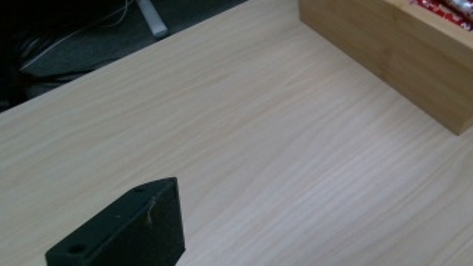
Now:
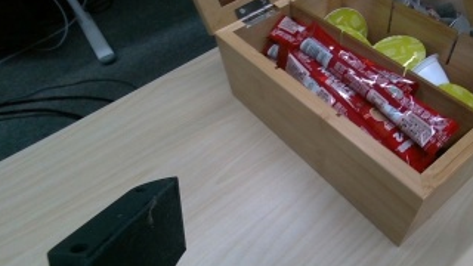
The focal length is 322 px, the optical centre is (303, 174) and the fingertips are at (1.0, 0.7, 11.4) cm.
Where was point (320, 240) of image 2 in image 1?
[381, 129]
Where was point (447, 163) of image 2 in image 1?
out of view
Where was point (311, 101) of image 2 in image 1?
out of view
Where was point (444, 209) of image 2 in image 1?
out of view
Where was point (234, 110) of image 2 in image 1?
[302, 31]
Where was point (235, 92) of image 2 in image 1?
[304, 16]
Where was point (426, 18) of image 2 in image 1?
out of view
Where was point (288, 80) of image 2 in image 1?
out of view
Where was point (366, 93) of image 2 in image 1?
out of view
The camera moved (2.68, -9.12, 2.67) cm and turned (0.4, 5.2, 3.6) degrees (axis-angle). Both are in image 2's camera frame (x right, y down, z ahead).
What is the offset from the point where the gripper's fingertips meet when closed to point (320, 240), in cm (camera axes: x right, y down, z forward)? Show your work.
Same point in image 1: (381, 129)
Lens distortion: small
Without the rotation = (381, 129) rotated by (-0.4, -5.2, -3.6) degrees = (348, 128)
Disparity in y = 128 - 240 = -112 px
Pixels from centre = 128 - 174 = -46 px
Depth = (focal length · move down - pixels from centre · move ahead) / disparity = (322 · (-9.12) - (-46) · 2.67) / (-112) = (-2936.64 - (-122.82)) / (-112) = -2813.82 / (-112) = 25.1 cm
Right of the camera = (x - centre x) · depth / focal length = (320 - 303) · 25.1 / 322 = 1.3 cm
Down from the camera = (y - centre y) · depth / focal length = (240 - 174) · 25.1 / 322 = 5.1 cm
From the fingertips = (right, down, depth) - fingertips = (1.3, 5.1, 25.1) - (1.0, 0.7, 11.4) = (0.3, 4.4, 13.7) cm
Between the fingers? no
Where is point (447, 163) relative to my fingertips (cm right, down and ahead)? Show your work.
Same point in image 1: out of view, so can't triangulate
Depth ≈ 19.4 cm
Right of the camera = (x - centre x) · depth / focal length = (447 - 303) · 19.4 / 322 = 8.7 cm
Down from the camera = (y - centre y) · depth / focal length = (163 - 174) · 19.4 / 322 = -0.7 cm
From the fingertips = (right, down, depth) - fingertips = (8.7, -0.7, 19.4) - (1.0, 0.7, 11.4) = (7.7, -1.4, 8.0) cm
Between the fingers? no
